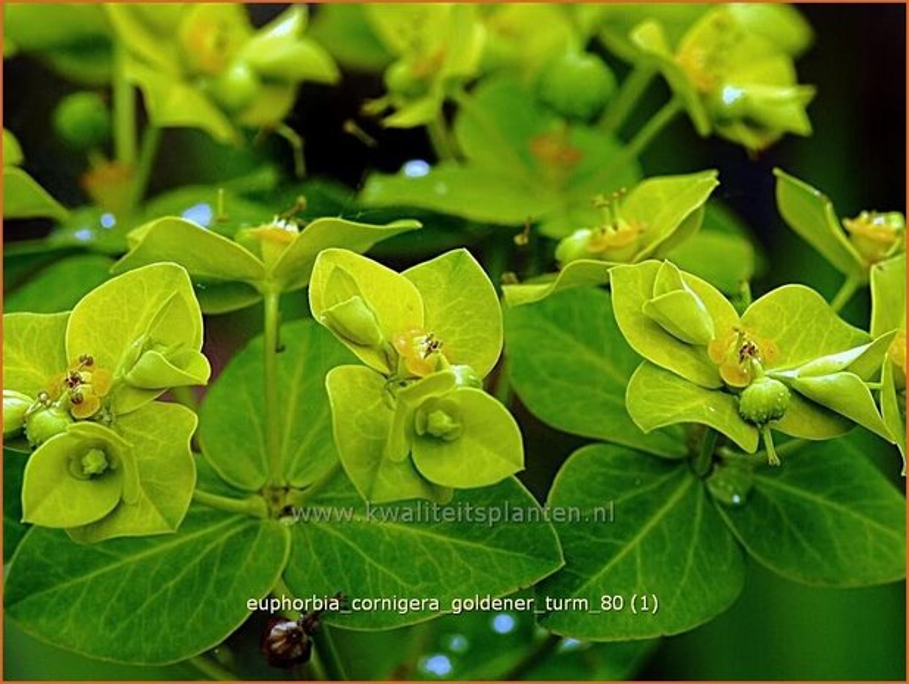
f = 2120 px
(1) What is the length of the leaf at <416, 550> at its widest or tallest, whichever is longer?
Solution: approx. 2.5 centimetres
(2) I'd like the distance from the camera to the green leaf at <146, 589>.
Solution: approx. 20.0 centimetres
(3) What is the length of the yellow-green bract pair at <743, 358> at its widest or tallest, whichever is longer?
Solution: approx. 2.3 centimetres
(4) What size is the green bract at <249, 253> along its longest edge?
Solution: approx. 2.9 centimetres
